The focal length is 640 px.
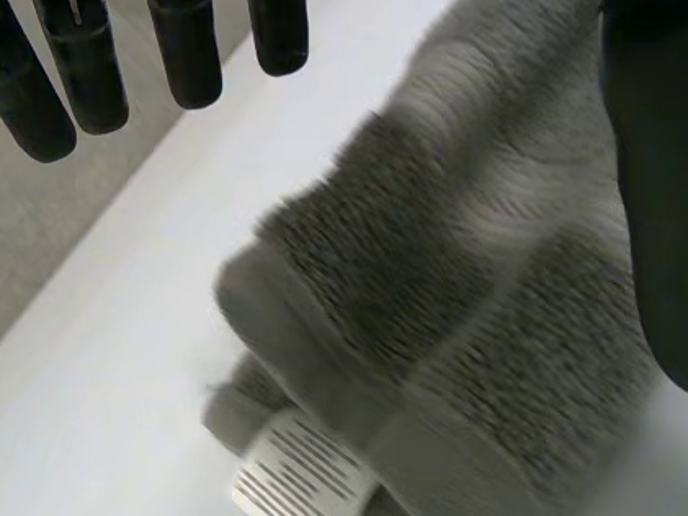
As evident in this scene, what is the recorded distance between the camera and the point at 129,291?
0.433 metres

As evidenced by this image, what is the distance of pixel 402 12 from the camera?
17.07 inches

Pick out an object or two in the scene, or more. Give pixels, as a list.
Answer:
- white label (304, 490)

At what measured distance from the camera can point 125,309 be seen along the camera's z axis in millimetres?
416

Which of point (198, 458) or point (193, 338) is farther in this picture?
point (193, 338)

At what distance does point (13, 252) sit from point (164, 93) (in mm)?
214

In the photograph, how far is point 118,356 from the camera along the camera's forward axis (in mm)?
371

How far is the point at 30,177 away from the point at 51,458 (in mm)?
328

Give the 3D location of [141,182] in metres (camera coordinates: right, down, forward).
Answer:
(-0.192, -0.072, 0.597)

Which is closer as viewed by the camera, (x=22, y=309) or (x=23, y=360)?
(x=23, y=360)

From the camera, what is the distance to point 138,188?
0.589m

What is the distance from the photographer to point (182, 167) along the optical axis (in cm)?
53.7

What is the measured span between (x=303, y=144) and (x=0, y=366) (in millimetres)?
338

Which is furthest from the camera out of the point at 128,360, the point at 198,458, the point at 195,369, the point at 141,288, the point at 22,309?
the point at 22,309

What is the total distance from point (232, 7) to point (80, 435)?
0.489m

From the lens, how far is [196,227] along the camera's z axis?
0.431m

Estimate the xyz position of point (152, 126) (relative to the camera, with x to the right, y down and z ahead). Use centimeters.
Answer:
(-19.3, -13.2, 63.7)

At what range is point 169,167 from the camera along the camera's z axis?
563 mm
